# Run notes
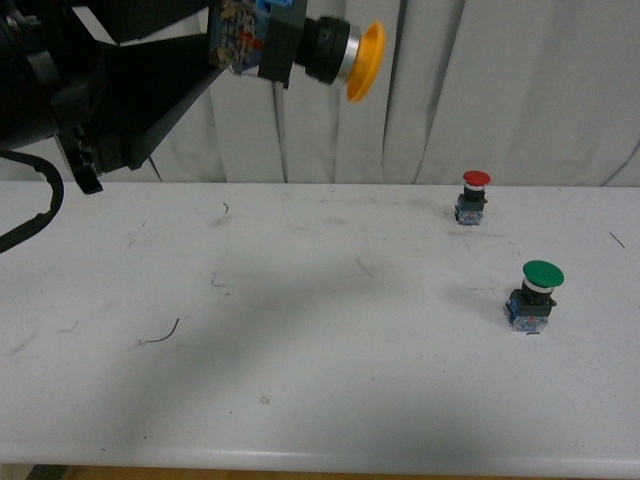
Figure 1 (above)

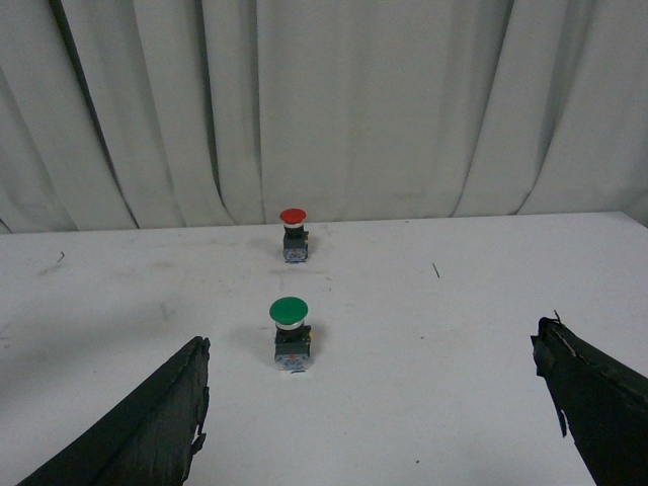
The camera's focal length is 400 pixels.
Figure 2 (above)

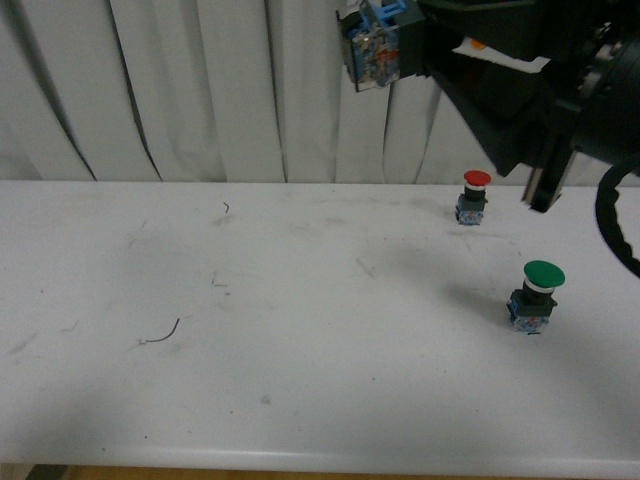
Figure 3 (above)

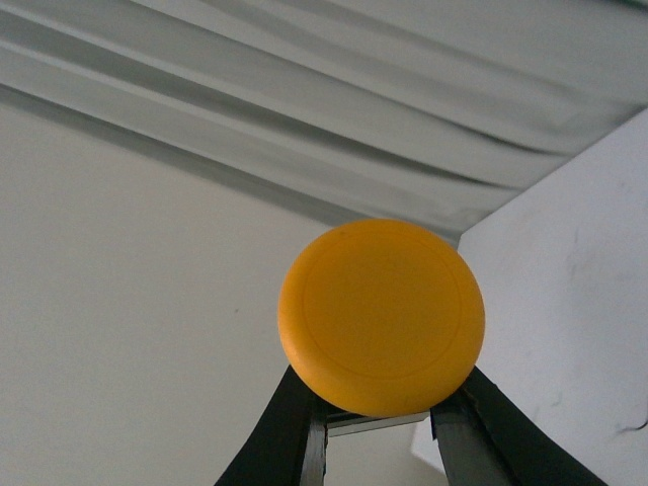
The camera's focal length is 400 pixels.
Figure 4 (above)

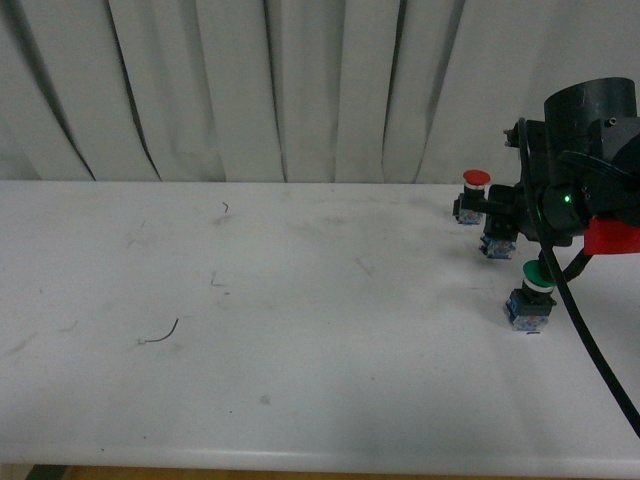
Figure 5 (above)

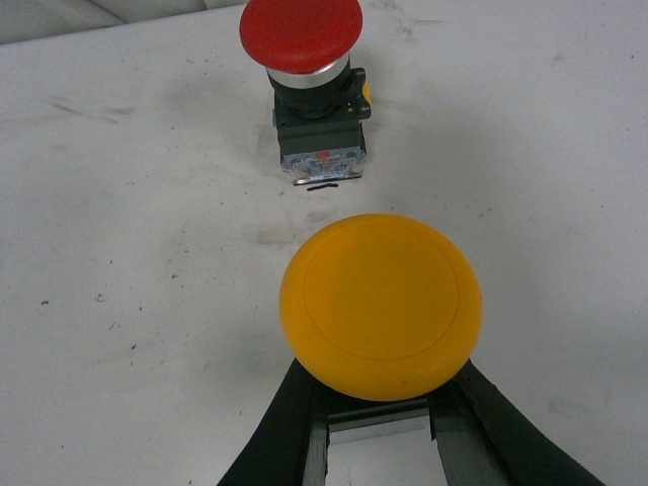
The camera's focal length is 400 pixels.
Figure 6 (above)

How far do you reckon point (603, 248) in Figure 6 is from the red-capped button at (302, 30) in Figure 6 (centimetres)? Approximately 14 centimetres.
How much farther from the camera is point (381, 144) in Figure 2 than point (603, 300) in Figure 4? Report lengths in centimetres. 19 centimetres.
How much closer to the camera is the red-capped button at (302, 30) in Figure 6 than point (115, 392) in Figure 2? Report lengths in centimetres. 29 centimetres.
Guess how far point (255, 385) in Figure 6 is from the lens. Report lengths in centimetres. Approximately 16 centimetres.
